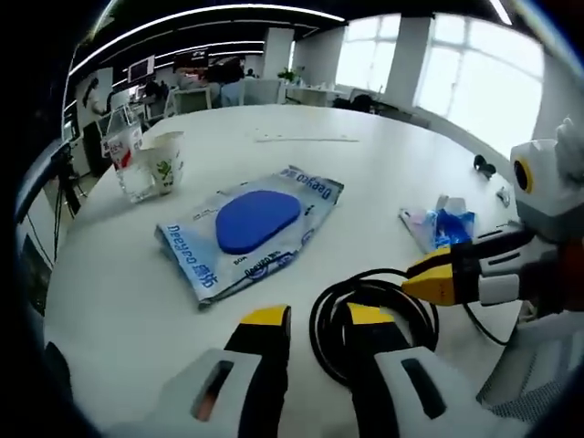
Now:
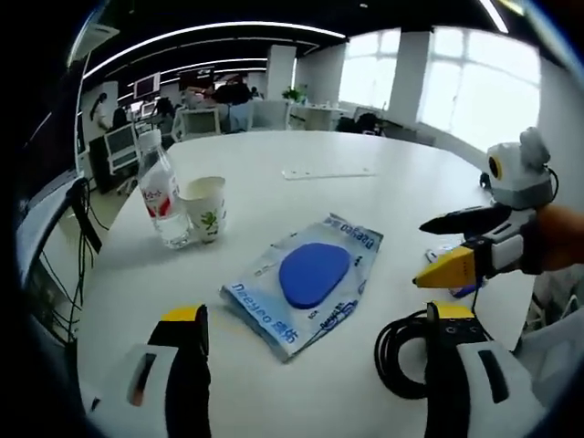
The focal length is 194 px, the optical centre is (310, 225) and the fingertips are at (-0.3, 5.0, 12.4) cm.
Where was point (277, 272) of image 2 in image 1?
[216, 216]
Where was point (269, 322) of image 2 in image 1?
[192, 263]
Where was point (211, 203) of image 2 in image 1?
[166, 152]
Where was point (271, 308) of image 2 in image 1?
[199, 251]
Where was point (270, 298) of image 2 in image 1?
[201, 241]
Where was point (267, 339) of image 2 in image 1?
[187, 281]
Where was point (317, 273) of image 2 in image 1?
[257, 219]
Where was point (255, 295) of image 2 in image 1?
[187, 236]
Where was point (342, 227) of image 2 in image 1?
[298, 177]
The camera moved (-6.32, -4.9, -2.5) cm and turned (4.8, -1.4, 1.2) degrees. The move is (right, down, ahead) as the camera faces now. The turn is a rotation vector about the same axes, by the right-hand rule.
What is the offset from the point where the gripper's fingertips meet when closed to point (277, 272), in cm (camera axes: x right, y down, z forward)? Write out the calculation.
Match in image 1: (216, 216)
Lens distortion: too large to triangulate
Depth by eye: about 23.4 cm
Right of the camera: about -4.1 cm
Down from the camera: about 5.9 cm
Offset = (right, down, depth) - fingertips = (-4.1, 5.9, 23.4) - (-0.3, 5.0, 12.4) = (-3.8, 0.9, 11.0) cm
Between the fingers? no
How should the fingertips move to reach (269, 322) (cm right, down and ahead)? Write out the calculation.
Match in image 1: (192, 263)
Lens distortion: too large to triangulate
Depth by eye: about 17.9 cm
Right of the camera: about -4.3 cm
Down from the camera: about 10.0 cm
Offset = (right, down, depth) - fingertips = (-4.3, 10.0, 17.9) - (-0.3, 5.0, 12.4) = (-4.0, 5.0, 5.5) cm
Between the fingers? no
